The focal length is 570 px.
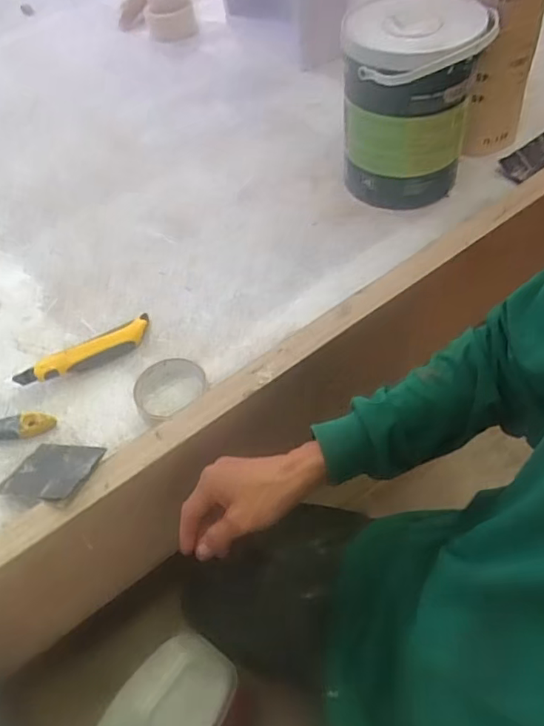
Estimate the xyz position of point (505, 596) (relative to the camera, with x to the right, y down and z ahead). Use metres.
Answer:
(0.141, 0.141, 0.341)

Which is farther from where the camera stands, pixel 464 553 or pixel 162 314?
pixel 162 314

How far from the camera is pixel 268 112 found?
41.43 inches

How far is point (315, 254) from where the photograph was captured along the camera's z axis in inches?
31.53

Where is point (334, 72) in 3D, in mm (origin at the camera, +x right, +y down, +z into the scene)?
(123, -565, 1128)

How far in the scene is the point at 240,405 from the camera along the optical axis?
60.3 centimetres

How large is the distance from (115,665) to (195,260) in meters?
0.599

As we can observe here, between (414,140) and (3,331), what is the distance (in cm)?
60.1

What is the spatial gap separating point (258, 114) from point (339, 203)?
30.8 centimetres

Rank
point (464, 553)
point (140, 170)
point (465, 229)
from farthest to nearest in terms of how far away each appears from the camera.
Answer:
1. point (140, 170)
2. point (465, 229)
3. point (464, 553)

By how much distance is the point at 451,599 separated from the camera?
15.52 inches

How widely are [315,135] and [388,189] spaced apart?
244 millimetres

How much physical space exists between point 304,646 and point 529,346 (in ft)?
1.395

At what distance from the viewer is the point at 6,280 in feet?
2.664

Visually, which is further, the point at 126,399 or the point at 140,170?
the point at 140,170

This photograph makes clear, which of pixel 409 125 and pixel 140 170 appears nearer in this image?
pixel 409 125

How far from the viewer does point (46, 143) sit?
3.288 feet

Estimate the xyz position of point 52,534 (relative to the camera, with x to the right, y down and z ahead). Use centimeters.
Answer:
(-20.6, 16.1, 53.1)

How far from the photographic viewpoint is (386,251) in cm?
80.1

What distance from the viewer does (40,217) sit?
895 mm

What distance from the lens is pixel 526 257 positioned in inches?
31.07

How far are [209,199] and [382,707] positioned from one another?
715 mm

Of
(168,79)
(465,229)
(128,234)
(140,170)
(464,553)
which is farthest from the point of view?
(168,79)
